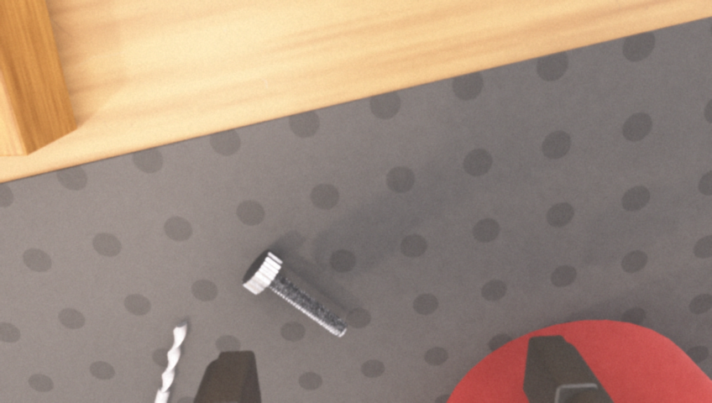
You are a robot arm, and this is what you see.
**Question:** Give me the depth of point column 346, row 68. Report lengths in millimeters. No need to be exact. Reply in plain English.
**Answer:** Approximately 140 millimetres.

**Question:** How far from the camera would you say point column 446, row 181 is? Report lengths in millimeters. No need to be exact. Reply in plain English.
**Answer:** It's about 153 millimetres away.

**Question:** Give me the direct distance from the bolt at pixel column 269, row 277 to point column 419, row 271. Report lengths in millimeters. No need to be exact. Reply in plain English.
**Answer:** About 52 millimetres.

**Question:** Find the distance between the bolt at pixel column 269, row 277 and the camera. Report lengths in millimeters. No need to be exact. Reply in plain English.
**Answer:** Approximately 150 millimetres.

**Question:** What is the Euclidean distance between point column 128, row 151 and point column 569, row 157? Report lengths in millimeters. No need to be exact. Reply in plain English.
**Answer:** Roughly 140 millimetres in a straight line.

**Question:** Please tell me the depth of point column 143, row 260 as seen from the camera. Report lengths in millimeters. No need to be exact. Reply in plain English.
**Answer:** It's roughly 161 millimetres from the lens.

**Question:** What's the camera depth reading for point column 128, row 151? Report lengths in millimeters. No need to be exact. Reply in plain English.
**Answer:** Its depth is about 148 millimetres.

